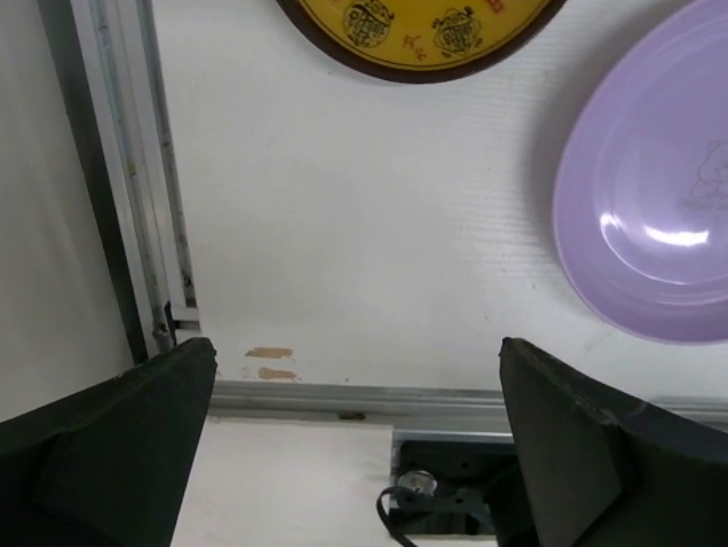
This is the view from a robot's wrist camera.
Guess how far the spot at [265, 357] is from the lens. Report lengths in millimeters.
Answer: 357 millimeters
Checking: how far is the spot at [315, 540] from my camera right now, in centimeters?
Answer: 44.2 centimeters
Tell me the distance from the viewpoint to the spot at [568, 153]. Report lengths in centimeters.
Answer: 26.0 centimeters
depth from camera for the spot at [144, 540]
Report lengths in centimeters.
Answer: 10.5 centimeters
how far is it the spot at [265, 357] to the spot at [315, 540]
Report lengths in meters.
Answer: 0.195 meters
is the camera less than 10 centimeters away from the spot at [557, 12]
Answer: no
